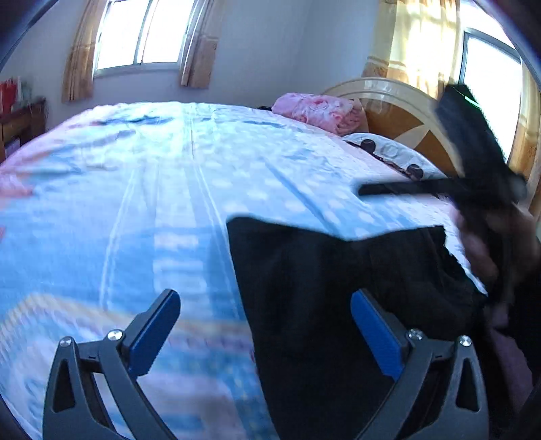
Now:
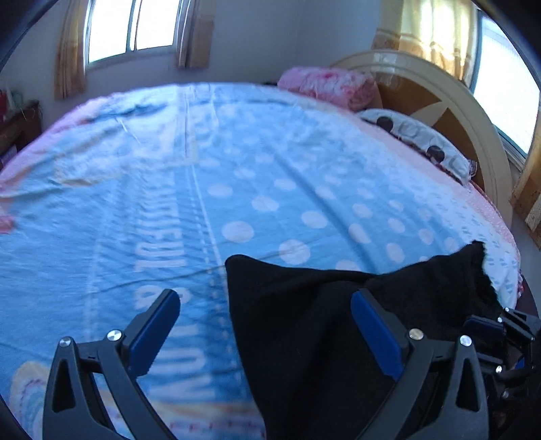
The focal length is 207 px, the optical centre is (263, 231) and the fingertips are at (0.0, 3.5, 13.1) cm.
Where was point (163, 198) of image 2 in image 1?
[176, 185]
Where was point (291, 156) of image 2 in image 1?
[279, 164]
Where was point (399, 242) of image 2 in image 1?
[367, 228]
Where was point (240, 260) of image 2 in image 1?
[241, 217]
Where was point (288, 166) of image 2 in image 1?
[277, 171]
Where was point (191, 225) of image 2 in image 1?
[200, 202]
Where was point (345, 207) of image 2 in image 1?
[321, 201]
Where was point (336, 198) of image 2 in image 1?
[315, 195]
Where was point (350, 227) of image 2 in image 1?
[324, 213]
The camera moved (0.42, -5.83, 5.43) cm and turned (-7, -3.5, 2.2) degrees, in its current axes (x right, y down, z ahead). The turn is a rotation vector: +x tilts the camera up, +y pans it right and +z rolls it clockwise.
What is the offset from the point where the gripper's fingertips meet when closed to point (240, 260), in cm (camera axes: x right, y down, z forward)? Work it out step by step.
Same point in image 1: (241, 217)
Lens distortion: small
Corrected for the turn = (241, 217) rotated by (7, 3.5, -2.2) degrees = (252, 192)
Parallax in y = 192 - 260 = -68 px
Pixels from centre = 192 - 231 = -39 px
Depth = (focal length * move down - pixels from centre * move ahead) / parallax = (207 * (-5.83) - (-39) * 5.43) / (-68) = (-1206.81 - (-211.77)) / (-68) = -995.04 / (-68) = 14.6 cm
Right of the camera = (x - centre x) * depth / focal length = (240 - 263) * 14.6 / 207 = -1.6 cm
Down from the camera = (y - centre y) * depth / focal length = (260 - 231) * 14.6 / 207 = 2.0 cm
Offset = (right, down, depth) - fingertips = (-1.6, 2.0, 14.6) - (0.0, 3.5, 13.1) = (-1.6, -1.5, 1.5) cm
If I closed now, would that point be between the fingertips? no
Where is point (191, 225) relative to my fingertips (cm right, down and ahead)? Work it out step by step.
Same point in image 1: (200, 202)
Lens distortion: small
Corrected for the turn = (200, 202) rotated by (7, 3.5, -2.2) degrees = (211, 179)
Parallax in y = 179 - 225 = -46 px
Pixels from centre = 179 - 231 = -52 px
Depth = (focal length * move down - pixels from centre * move ahead) / parallax = (207 * (-5.83) - (-52) * 5.43) / (-46) = (-1206.81 - (-282.36)) / (-46) = -924.45 / (-46) = 20.1 cm
Right of the camera: about -7.3 cm
Down from the camera: about -0.6 cm
Offset = (right, down, depth) - fingertips = (-7.3, -0.6, 20.1) - (0.0, 3.5, 13.1) = (-7.3, -4.1, 7.0) cm
If I closed now, would that point be between the fingertips? no
